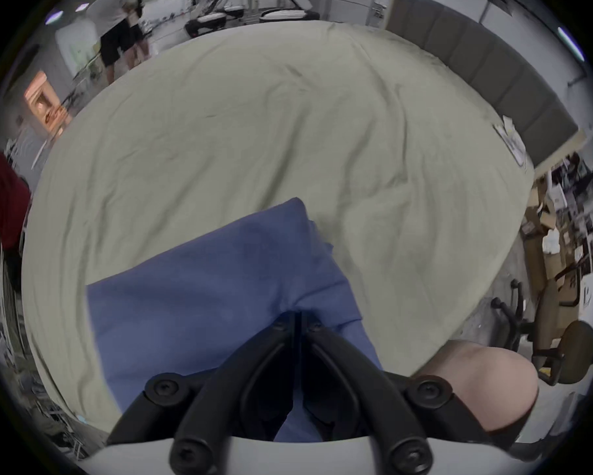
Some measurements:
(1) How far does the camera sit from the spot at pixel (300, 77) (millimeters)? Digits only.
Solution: 237
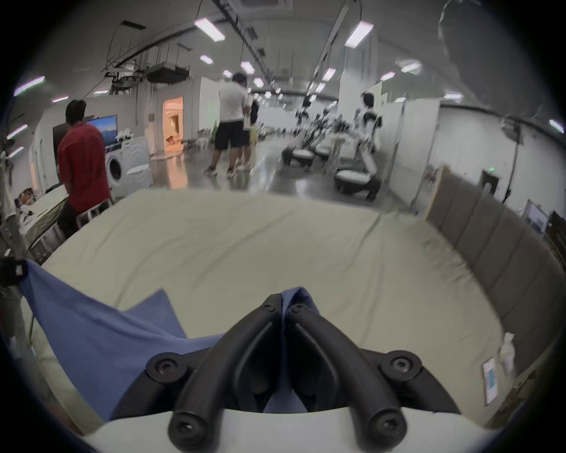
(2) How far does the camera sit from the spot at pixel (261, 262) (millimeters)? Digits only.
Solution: 465
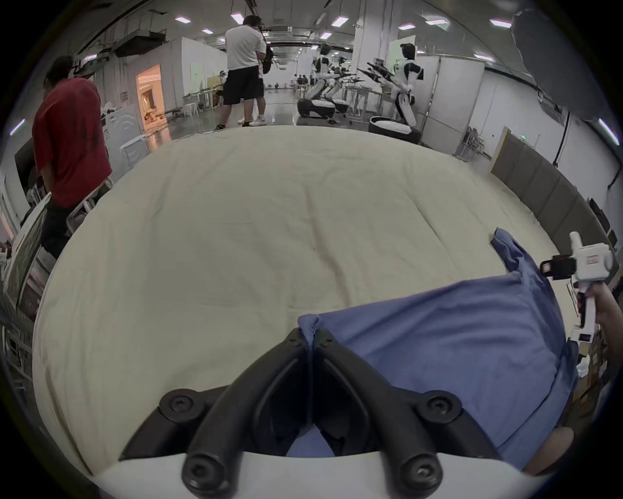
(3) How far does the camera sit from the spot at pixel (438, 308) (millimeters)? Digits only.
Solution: 164
